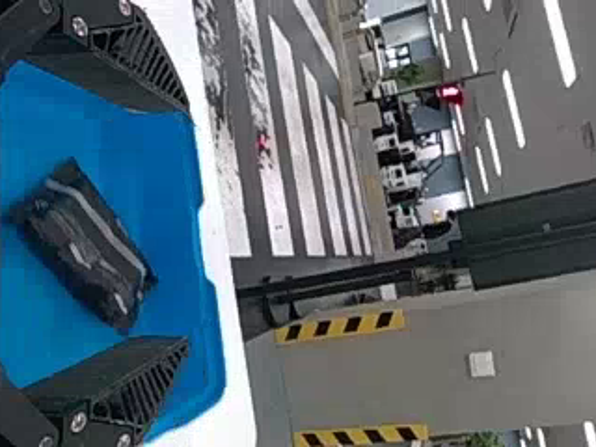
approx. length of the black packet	136 mm
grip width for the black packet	65 mm
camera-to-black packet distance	312 mm
